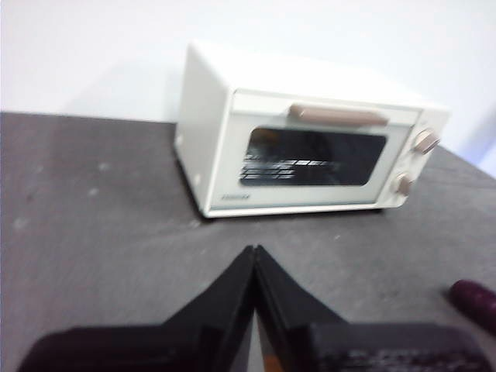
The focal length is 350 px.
I need to center on the oven at (x=310, y=139). Shift left or right?
=> Going by the photo, right.
How far ahead, along the approach direction, is the oven at (x=310, y=139) from the gripper fingers?
=> Still 35.1 cm.
